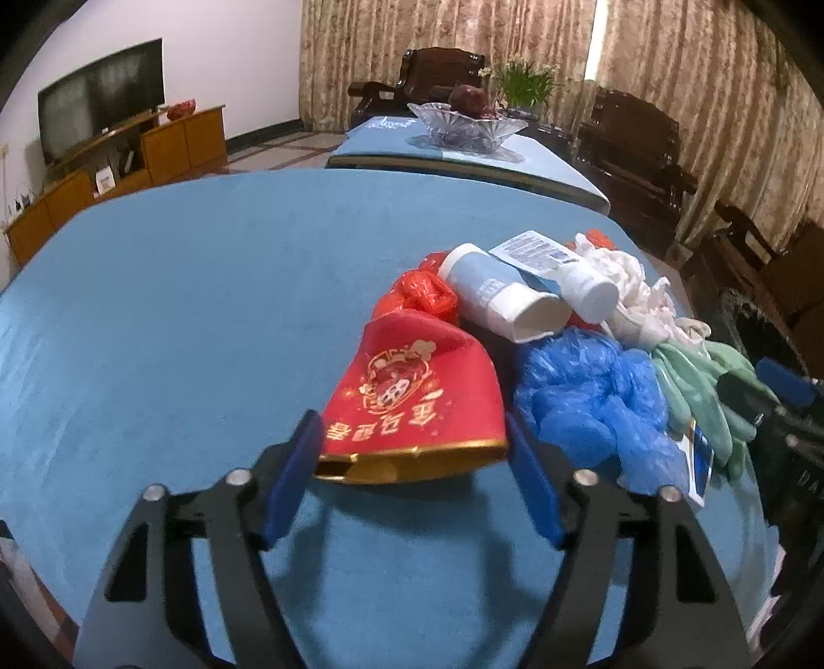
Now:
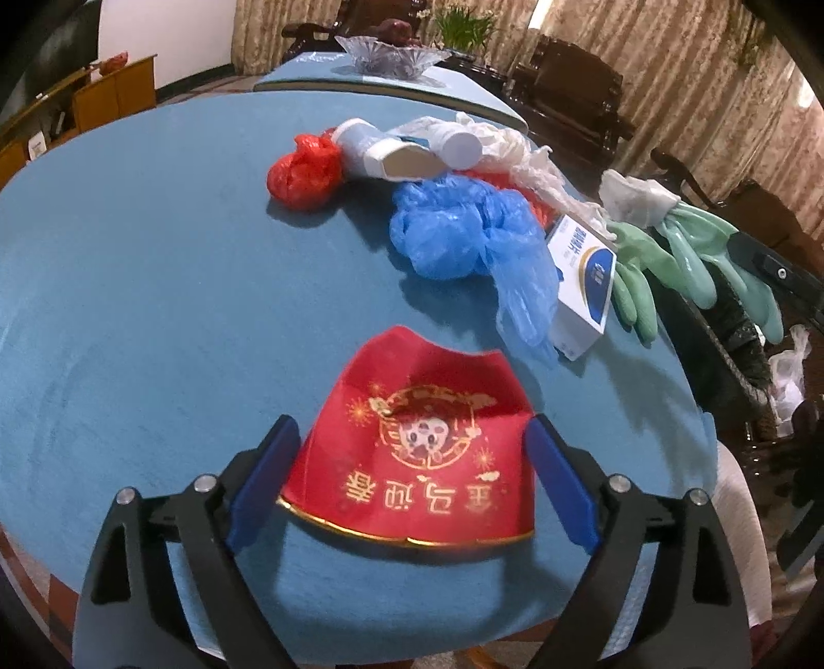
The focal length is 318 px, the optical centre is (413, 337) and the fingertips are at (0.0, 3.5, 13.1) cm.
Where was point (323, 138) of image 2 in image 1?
[432, 274]
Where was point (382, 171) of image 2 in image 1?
[511, 333]
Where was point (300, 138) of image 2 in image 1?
[409, 276]
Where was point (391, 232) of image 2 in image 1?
[519, 411]
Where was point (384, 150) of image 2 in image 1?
[514, 306]
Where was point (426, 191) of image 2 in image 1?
[556, 364]
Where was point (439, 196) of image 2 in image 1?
[570, 370]
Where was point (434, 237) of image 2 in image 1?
[576, 436]
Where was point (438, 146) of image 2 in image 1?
[575, 298]
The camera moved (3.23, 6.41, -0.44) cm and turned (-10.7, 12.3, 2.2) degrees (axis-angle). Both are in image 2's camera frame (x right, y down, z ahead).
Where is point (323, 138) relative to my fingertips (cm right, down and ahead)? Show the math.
Same point in image 1: (432, 274)
Lens distortion: too large to triangulate
Estimated depth ~ 17.3 cm
Right of the camera ~ -6.0 cm
Down from the camera ~ -13.1 cm
From the fingertips = (right, down, depth) - fingertips = (-6.0, -13.1, 17.3) - (0.0, 3.5, 13.1) = (-6.0, -16.6, 4.2) cm
Between the fingers? no
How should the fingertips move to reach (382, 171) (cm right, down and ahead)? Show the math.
Same point in image 1: (511, 333)
Lens distortion: too large to triangulate
Estimated depth ~ 15.9 cm
Right of the camera ~ -1.7 cm
Down from the camera ~ -9.3 cm
From the fingertips = (right, down, depth) - fingertips = (-1.7, -9.3, 15.9) - (0.0, 3.5, 13.1) = (-1.7, -12.8, 2.8) cm
Between the fingers? no
